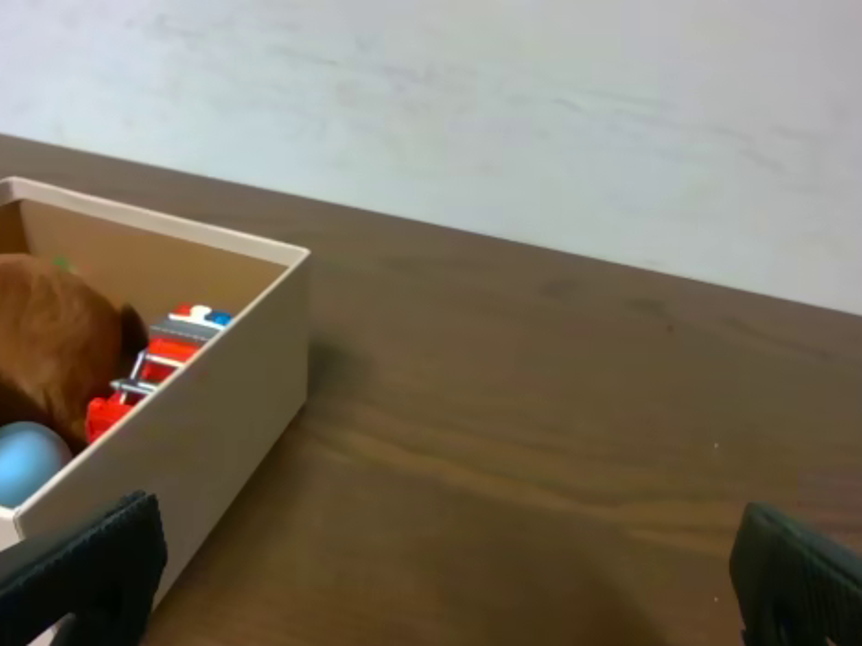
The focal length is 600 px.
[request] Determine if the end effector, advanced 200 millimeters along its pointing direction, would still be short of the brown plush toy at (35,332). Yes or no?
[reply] No
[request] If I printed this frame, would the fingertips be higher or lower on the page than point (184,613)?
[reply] The fingertips are higher in the frame.
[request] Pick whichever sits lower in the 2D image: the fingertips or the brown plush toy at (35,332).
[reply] In the 2D image, the fingertips appear lower than the brown plush toy at (35,332).
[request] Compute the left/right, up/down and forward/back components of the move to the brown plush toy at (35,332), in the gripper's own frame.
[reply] Move 0.18 meters to the left, 0.04 meters down and 0.16 meters forward.
